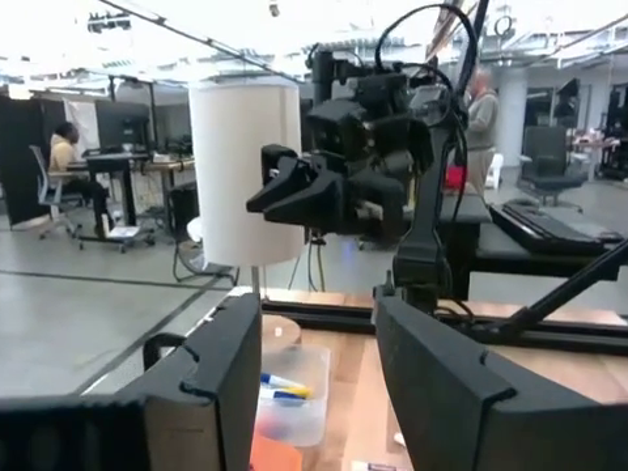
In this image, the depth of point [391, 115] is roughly 0.5 meters.
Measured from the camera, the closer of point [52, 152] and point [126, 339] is point [126, 339].
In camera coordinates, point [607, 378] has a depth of 0.6 meters.
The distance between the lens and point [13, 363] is 2.1 meters.
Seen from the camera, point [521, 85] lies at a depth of 4.7 meters.
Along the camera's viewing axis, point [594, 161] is 4.6 meters out.
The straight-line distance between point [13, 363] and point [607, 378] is 2.6 meters.
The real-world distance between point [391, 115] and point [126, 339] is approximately 2.4 meters.
